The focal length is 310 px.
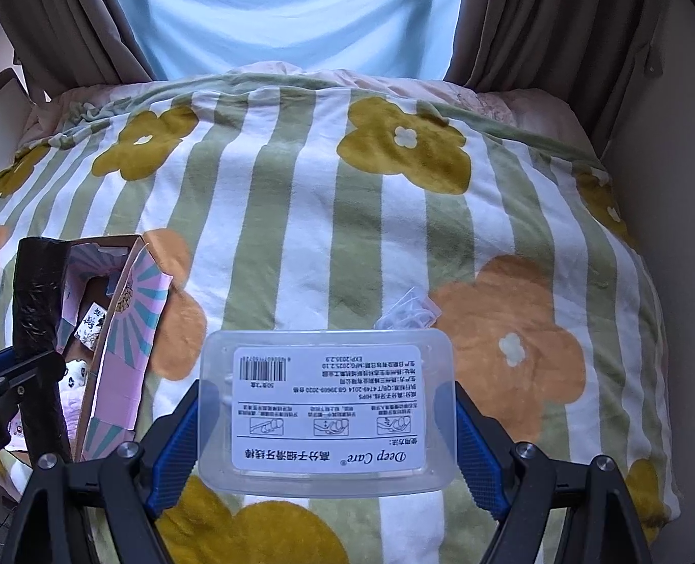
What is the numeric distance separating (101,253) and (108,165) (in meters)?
0.303

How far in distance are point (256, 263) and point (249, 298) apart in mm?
56

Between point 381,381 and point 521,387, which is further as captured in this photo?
point 521,387

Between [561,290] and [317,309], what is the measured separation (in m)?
0.381

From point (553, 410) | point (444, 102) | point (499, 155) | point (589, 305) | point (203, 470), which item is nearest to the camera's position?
point (203, 470)

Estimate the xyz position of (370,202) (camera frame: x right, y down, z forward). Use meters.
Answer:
(0.036, -0.120, 0.461)

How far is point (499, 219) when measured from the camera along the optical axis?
439 mm

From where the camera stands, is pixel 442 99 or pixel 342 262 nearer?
pixel 342 262

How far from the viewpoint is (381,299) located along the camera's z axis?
419mm

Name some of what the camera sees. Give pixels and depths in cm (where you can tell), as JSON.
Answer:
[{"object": "clear bag", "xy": [408, 313]}, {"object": "white label", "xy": [327, 407], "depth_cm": 8.7}]

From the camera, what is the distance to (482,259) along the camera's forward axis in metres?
0.432

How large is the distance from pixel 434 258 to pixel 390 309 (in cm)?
10.4

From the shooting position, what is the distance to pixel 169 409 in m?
0.315

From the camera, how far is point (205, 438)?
82mm

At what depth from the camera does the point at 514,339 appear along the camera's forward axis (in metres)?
0.386

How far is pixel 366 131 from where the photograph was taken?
0.539m

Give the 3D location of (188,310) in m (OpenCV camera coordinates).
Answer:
(-0.220, 0.038, 0.390)

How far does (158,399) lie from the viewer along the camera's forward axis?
317mm
